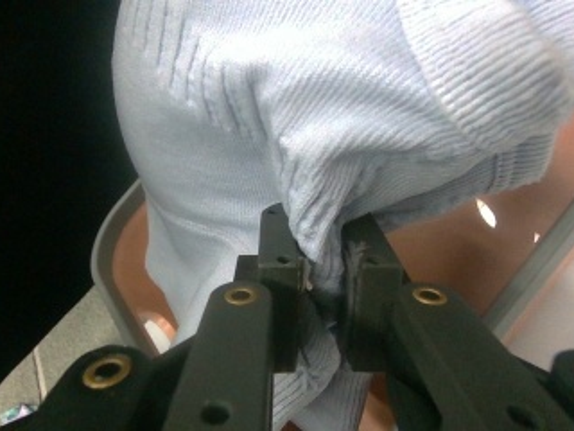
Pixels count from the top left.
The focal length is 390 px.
Question: Is the sweater seen at column 325, row 117 in excess of 5 cm from the lens?
(A) Yes
(B) No
Answer: (A) Yes

Question: Could you estimate how far the surface at column 34, row 403 is from the camera?
(A) 45 cm
(B) 27 cm
(C) 126 cm
(D) 75 cm
Answer: (C) 126 cm

Question: Where along the depth axis is the surface at column 183, row 225, counting from the camera?
(A) 14 cm
(B) 7 cm
(C) 10 cm
(D) 20 cm
Answer: (A) 14 cm

Question: Which is more close to camera, the surface at column 104, row 284 or the surface at column 219, row 92?
(A) the surface at column 104, row 284
(B) the surface at column 219, row 92
Answer: (B) the surface at column 219, row 92

